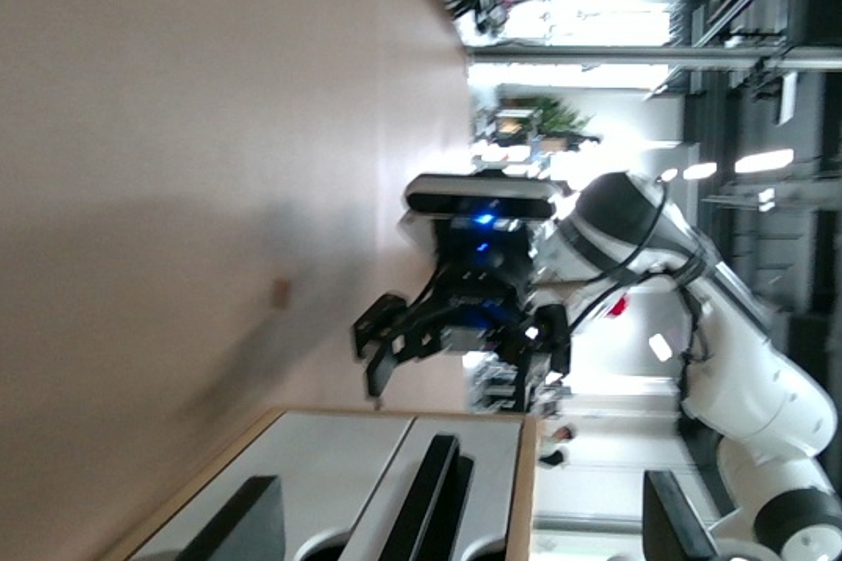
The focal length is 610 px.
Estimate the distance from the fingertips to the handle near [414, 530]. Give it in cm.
About 13.5 cm.
